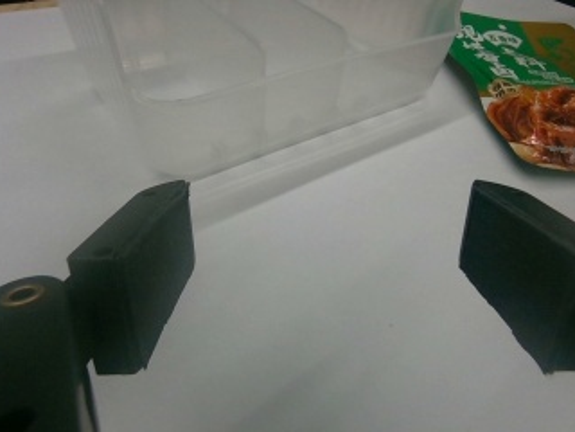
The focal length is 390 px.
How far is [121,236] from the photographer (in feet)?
0.255

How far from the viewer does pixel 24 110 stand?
243 mm

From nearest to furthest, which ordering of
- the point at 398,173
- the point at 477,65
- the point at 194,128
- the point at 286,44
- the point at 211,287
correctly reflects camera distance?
1. the point at 211,287
2. the point at 194,128
3. the point at 398,173
4. the point at 286,44
5. the point at 477,65

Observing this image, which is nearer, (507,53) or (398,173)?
(398,173)

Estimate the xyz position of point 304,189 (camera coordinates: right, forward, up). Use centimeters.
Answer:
(0.9, 21.1, 1.4)

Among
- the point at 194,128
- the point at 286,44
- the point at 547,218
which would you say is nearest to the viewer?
the point at 547,218

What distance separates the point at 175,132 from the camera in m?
0.184

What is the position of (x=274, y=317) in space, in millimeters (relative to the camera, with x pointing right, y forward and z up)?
(-5, 155, -40)

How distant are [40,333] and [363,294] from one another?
0.129 m

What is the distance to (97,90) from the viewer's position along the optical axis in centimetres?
25.0

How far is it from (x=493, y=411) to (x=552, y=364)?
0.252ft

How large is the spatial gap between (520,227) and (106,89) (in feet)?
0.687

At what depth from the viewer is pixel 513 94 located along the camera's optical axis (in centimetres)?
28.5

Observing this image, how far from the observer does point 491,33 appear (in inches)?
14.16

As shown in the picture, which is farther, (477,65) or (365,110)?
(477,65)

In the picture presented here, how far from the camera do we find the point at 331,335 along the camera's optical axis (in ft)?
0.498

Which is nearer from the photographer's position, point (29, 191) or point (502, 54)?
point (29, 191)

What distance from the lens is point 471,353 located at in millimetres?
151

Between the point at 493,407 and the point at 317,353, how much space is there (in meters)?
0.066

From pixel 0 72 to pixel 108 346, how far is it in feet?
0.926

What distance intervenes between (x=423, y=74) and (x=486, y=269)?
0.687 ft

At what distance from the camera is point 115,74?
0.574 feet

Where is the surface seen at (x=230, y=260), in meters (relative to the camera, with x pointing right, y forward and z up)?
(-0.025, 0.174, -0.019)
